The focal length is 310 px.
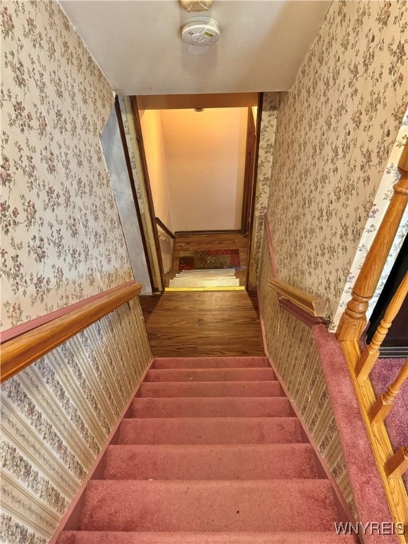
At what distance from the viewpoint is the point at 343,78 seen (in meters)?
1.24

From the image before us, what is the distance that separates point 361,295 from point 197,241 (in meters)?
5.38

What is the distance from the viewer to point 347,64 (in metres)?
1.21

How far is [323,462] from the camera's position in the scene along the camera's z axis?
55.0 inches

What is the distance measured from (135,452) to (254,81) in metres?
2.29

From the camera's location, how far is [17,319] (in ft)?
2.86

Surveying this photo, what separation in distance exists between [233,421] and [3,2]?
2.02 metres

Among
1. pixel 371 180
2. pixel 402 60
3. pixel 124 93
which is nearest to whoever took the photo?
pixel 402 60

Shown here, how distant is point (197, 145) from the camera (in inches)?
223

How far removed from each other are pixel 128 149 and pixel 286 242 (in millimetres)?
1812

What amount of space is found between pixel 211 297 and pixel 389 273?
2.87 m

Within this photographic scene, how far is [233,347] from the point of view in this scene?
3.36m

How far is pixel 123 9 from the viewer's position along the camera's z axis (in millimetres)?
1357

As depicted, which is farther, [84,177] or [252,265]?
[252,265]

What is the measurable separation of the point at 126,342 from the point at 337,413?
4.40 feet

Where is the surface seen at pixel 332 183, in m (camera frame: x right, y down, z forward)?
(0.57, -0.39, 1.36)

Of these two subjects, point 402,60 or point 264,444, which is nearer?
point 402,60

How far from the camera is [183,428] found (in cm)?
175

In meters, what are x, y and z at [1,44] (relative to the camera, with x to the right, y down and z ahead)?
(-0.59, -0.66, 0.90)

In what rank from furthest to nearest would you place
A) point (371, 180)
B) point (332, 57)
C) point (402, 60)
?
point (332, 57)
point (371, 180)
point (402, 60)

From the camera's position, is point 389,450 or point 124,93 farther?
point 124,93

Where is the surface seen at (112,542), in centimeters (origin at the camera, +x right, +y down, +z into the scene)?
(-31, 93, 106)

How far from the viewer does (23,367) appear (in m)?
0.77
